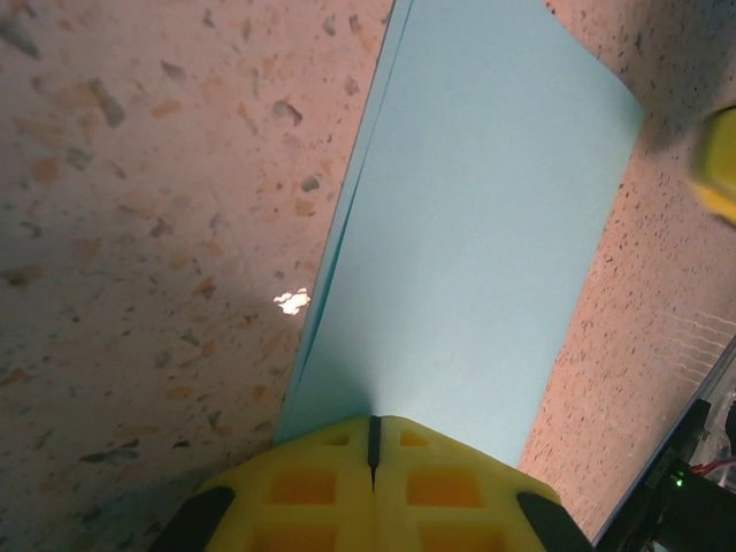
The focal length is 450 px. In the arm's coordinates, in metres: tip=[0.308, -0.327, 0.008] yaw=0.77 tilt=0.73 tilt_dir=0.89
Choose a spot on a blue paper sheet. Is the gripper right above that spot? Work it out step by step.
Blue paper sheet: pixel (497, 137)
Where the gripper would land: (368, 434)
Gap right in the image ~ 0.034 m
Gap up in the image ~ 0.059 m
Image right, in the arm's axes = (cos(yaw), sin(yaw)) = (cos(0.77), sin(0.77)) = (0.718, 0.696)
Image up, in the arm's axes = (-sin(yaw), cos(yaw)) = (-0.696, 0.718)
Move = gap right * image right + gap up * image up = 0.034 * (0.718, 0.696) + 0.059 * (-0.696, 0.718) = (-0.017, 0.066) m
Target = tip + move = (0.308, -0.327) + (-0.017, 0.066) = (0.291, -0.261) m
Length of the move = sqrt((-0.017)**2 + 0.066**2) = 0.068 m
Lined up (within 0.02 m)? 0.068 >= 0.02, so no
